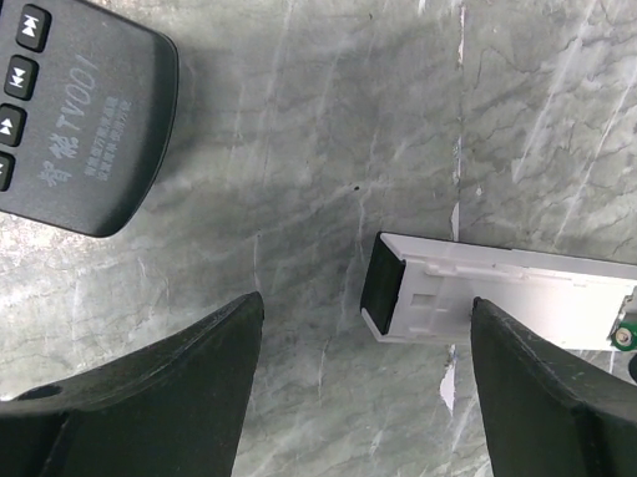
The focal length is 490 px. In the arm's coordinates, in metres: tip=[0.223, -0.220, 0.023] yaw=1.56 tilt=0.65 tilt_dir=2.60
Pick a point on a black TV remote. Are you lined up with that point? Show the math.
Black TV remote: pixel (82, 81)
Spot straight below the gripper: (364, 306)
Offset right in the picture ≈ -0.064 m
Offset up in the picture ≈ 0.066 m
Picture right, in the arm's axes = (cos(yaw), sin(yaw)) = (cos(1.56), sin(1.56)) = (0.011, 1.000)
Picture up, in the arm's axes = (-sin(yaw), cos(yaw)) = (-1.000, 0.011)
Move = offset right · picture right + offset up · picture up = -0.064 · (0.011, 1.000) + 0.066 · (-1.000, 0.011) = (-0.067, -0.063) m
Target = tip + move = (0.223, -0.220) + (-0.067, -0.063) = (0.156, -0.283) m
Distance to move = √((-0.067)² + (-0.063)²) = 0.092 m
Lined up (within 0.02 m)? 0.092 ≥ 0.02, so no
